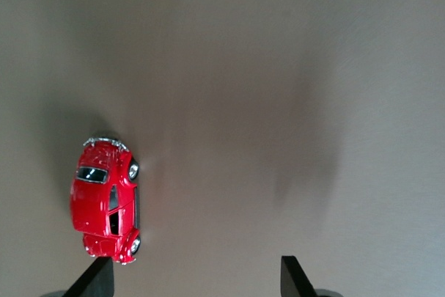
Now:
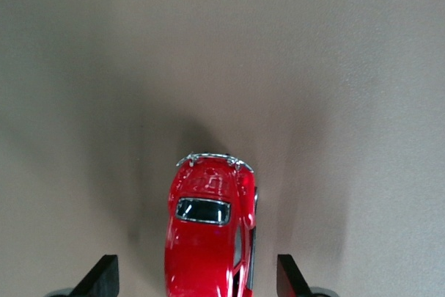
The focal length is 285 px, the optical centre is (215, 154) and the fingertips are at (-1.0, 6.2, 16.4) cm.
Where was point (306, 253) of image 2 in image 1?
[170, 203]
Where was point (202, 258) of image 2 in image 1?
[91, 202]
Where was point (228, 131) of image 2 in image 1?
[118, 122]
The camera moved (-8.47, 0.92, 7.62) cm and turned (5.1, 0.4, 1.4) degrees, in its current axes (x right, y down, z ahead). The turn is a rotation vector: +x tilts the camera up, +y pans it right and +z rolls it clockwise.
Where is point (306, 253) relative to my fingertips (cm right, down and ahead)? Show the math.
In image 1: (170, 203)
Lens distortion: small
Corrected for the turn = (170, 203) rotated by (-5.1, -0.4, -1.4) degrees = (169, 231)
Shift in x = 169 - 306 = -137 px
Pixels from centre = 169 - 215 = -46 px
Depth = (focal length * move right - pixels from centre * move ahead) / shift = (285 * (-8.47) - (-46) * 7.62) / (-137) = (-2413.95 - (-350.52)) / (-137) = -2063.43 / (-137) = 15.1 cm
Right of the camera = (x - centre x) * depth / focal length = (306 - 215) * 15.1 / 285 = 4.8 cm
Down from the camera = (y - centre y) * depth / focal length = (253 - 154) * 15.1 / 285 = 5.2 cm
Offset = (right, down, depth) - fingertips = (4.8, 5.2, 15.1) - (-1.0, 6.2, 16.4) = (5.8, -1.0, -1.3) cm
Between the fingers? no
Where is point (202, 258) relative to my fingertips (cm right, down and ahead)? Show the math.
In image 1: (91, 202)
Lens distortion: small
Corrected for the turn = (91, 202) rotated by (-5.1, -0.4, -1.4) degrees = (88, 232)
Shift in x = 88 - 202 = -114 px
Pixels from centre = 88 - 215 = -127 px
Depth = (focal length * move right - pixels from centre * move ahead) / shift = (285 * (-8.47) - (-127) * 7.62) / (-114) = (-2413.95 - (-967.74)) / (-114) = -1446.21 / (-114) = 12.7 cm
Right of the camera = (x - centre x) * depth / focal length = (202 - 215) * 12.7 / 285 = -0.6 cm
Down from the camera = (y - centre y) * depth / focal length = (258 - 154) * 12.7 / 285 = 4.6 cm
Offset = (right, down, depth) - fingertips = (-0.6, 4.6, 12.7) - (-1.0, 6.2, 16.4) = (0.4, -1.6, -3.7) cm
Between the fingers? no
